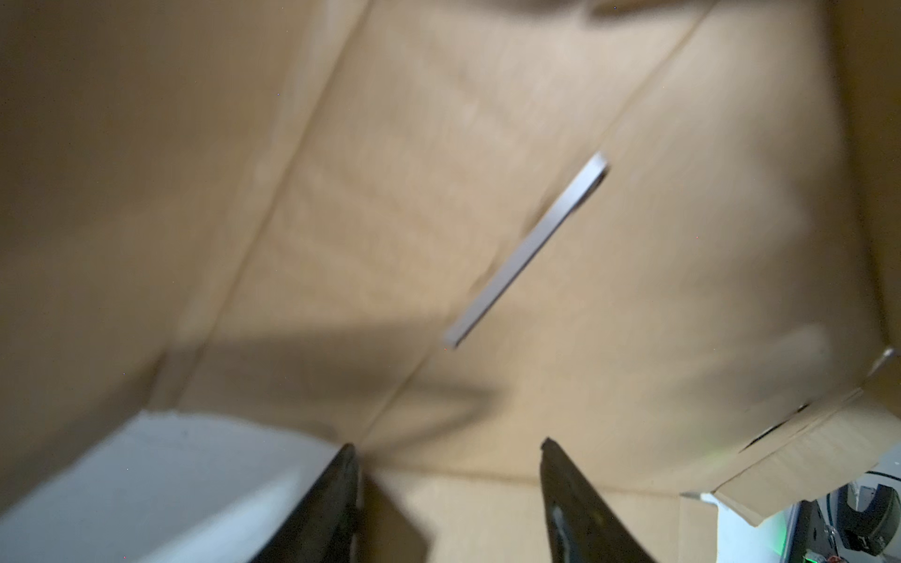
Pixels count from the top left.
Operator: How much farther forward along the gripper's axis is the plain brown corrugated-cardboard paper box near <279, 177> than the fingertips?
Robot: I'd say 0.2 inches.
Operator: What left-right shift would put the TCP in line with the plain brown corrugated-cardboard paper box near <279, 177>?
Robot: Looks like 1.3 inches to the left.
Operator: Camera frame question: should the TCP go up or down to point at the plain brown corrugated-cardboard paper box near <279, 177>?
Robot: Shift up.
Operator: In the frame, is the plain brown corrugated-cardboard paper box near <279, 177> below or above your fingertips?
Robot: In the frame, the plain brown corrugated-cardboard paper box near <279, 177> is above the fingertips.
